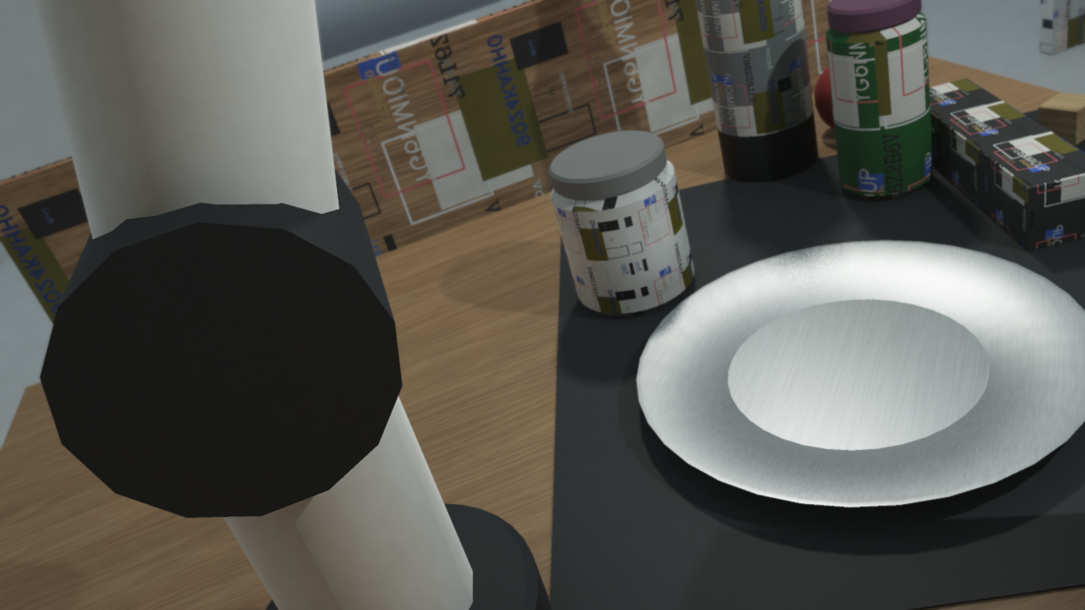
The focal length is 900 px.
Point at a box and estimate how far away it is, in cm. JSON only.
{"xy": [1008, 165], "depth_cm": 54.8}
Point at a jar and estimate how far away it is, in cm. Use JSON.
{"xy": [880, 96], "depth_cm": 59.6}
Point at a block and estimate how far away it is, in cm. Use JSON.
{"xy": [1064, 116], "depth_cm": 63.0}
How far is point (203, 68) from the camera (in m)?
0.237
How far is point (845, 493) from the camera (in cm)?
39.8
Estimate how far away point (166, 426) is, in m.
0.260
